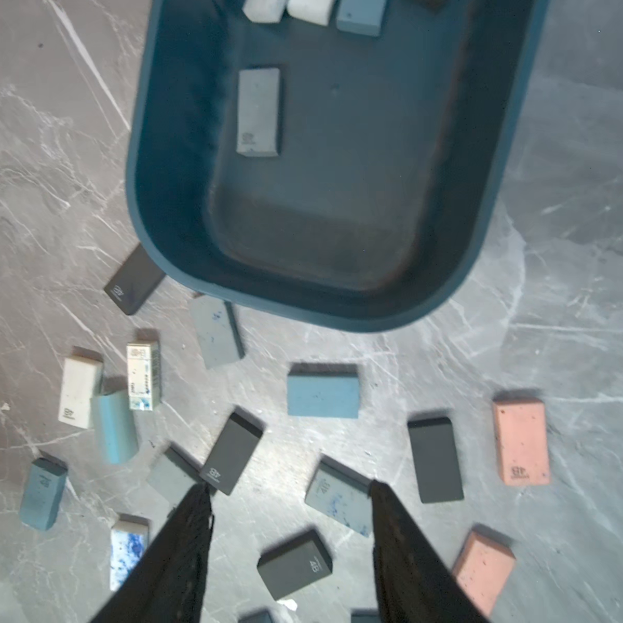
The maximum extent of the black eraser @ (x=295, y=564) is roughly 4.9 cm.
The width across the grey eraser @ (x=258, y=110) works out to 2.5 cm.
